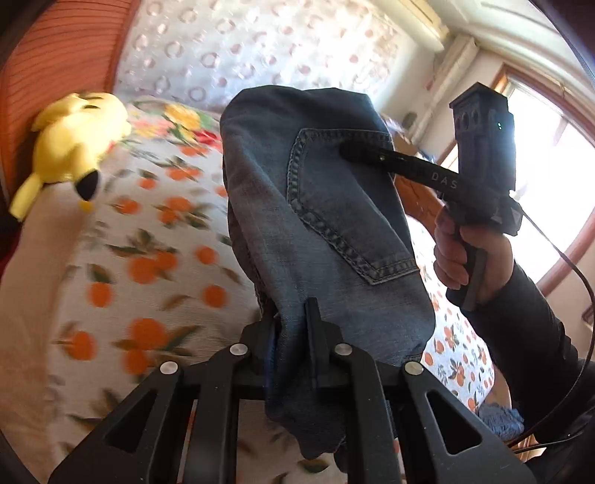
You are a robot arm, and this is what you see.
The spot at (145, 90) has a depth from the camera of 1.3 m.
The distance between the lens and the spot at (211, 141) is 0.9 m.
From where the picture was taken, the spot at (451, 381) is about 0.2 m away.
Of the spot at (200, 72) and the spot at (343, 70), nearest the camera position is the spot at (200, 72).
The distance between the lens and the spot at (435, 89) is 1.5 m.
The actual distance between the spot at (145, 90) and the spot at (435, 89) is close to 2.7 m.
The straight-line distance between the spot at (285, 72) and the spot at (200, 72) is 0.7 m.
The spot at (285, 72) sits 1.5 m from the camera.
